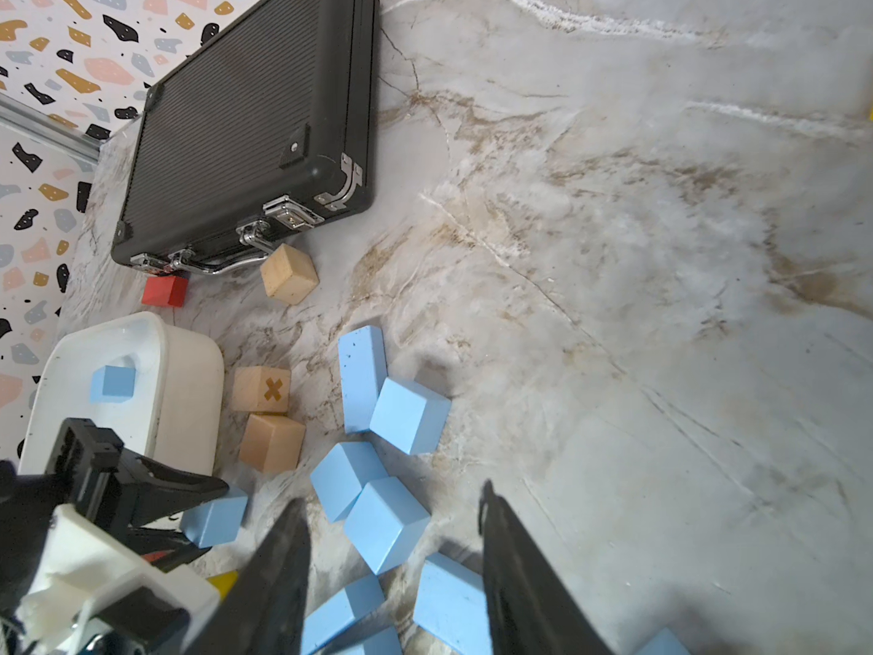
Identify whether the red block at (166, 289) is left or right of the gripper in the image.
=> Left.
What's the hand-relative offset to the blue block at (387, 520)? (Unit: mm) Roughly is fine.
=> 6 mm left, 113 mm down and 80 mm forward, gripper frame.
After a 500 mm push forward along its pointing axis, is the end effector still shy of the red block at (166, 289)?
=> No
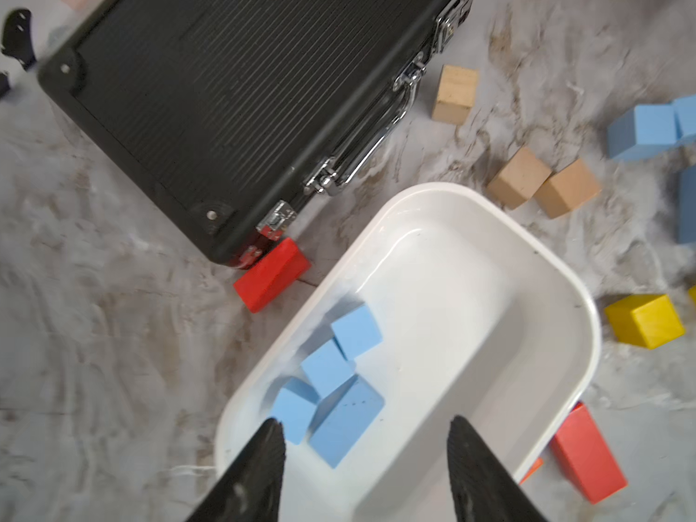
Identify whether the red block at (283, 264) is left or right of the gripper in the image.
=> Left.
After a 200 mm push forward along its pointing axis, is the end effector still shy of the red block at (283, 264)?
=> No
